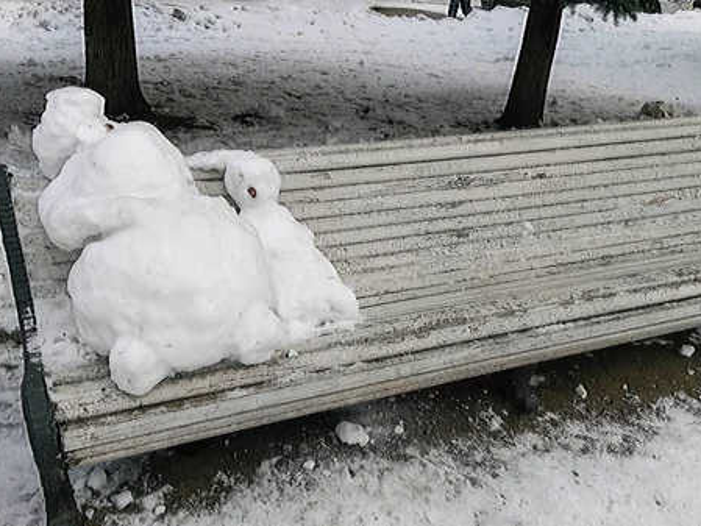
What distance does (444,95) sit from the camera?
7.53 m

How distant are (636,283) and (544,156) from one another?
74 centimetres

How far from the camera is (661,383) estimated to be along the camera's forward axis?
11.5 feet

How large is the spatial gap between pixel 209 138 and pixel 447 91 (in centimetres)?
305

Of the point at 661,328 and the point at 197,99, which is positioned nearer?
the point at 661,328

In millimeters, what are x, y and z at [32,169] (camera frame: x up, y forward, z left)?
(545, 4711, 1853)

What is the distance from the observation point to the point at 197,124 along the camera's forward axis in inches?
228

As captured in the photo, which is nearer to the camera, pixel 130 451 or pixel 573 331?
pixel 130 451

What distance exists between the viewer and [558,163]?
365 cm

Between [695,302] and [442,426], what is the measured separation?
45.4 inches

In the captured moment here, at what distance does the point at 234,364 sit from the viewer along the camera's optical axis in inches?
97.9

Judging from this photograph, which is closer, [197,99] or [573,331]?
[573,331]

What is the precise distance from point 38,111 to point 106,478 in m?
3.80

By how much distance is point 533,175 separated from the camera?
359 centimetres

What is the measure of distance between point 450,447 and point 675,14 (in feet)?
40.0

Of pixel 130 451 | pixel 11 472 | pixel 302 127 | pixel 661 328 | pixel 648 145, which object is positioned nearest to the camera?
pixel 130 451

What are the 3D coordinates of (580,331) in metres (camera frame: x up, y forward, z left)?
(-0.26, 2.98, -0.85)

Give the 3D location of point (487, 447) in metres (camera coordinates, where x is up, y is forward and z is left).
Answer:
(-0.69, 3.01, -0.52)

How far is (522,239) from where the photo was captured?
3.49m

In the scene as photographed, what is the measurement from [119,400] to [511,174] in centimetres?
202

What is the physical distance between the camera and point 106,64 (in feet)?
18.2

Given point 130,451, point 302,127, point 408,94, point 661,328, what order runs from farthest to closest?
point 408,94 → point 302,127 → point 661,328 → point 130,451

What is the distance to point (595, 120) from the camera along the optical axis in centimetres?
697
